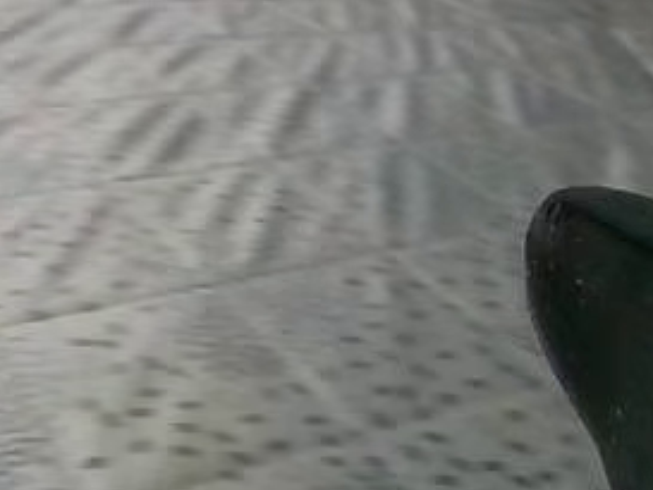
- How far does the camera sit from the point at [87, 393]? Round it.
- 35 cm
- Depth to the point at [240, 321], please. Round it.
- 41 cm
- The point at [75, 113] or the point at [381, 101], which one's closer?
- the point at [75, 113]
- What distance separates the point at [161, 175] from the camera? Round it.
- 51 cm
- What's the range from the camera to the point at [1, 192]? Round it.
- 46 cm
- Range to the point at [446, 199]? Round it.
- 54 cm
